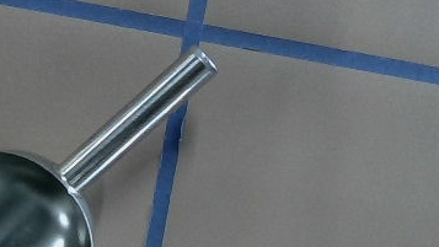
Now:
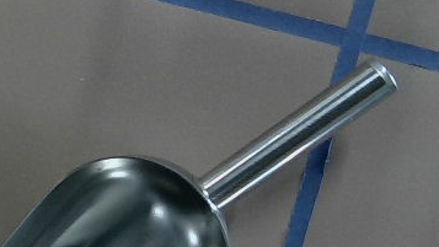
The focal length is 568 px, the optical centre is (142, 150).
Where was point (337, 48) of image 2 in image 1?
[179, 39]
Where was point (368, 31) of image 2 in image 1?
[205, 22]
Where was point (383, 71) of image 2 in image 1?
[202, 57]
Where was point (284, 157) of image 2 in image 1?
[130, 139]
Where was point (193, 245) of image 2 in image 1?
[64, 225]
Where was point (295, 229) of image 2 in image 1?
[159, 203]
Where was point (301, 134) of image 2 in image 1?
[140, 118]
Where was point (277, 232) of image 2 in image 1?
[143, 208]
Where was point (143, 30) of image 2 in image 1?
[4, 35]
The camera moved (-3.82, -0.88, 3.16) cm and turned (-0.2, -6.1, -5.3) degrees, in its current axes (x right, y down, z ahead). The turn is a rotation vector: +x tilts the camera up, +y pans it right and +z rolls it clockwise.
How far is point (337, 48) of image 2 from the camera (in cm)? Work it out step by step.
In image 1: (179, 39)
Lens distortion: small
Without the rotation = (179, 39) rotated by (0.2, 6.1, 5.3) degrees = (251, 42)
Shift in x = 251 - 337 = -86 px
Pixels from centre = 251 - 142 = 109 px
Depth = (focal length × move right - pixels from centre × move ahead) / shift = (568 × (-3.82) - 109 × 3.16) / (-86) = (-2169.76 - 344.44) / (-86) = -2514.2 / (-86) = 29.2 cm
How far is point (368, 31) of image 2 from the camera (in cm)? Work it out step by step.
In image 1: (205, 22)
Lens distortion: small
Without the rotation = (205, 22) rotated by (0.2, 6.1, 5.3) degrees = (279, 27)
Shift in x = 279 - 368 = -89 px
Pixels from centre = 279 - 142 = 137 px
Depth = (focal length × move right - pixels from centre × move ahead) / shift = (568 × (-3.82) - 137 × 3.16) / (-89) = (-2169.76 - 432.92) / (-89) = -2602.68 / (-89) = 29.2 cm
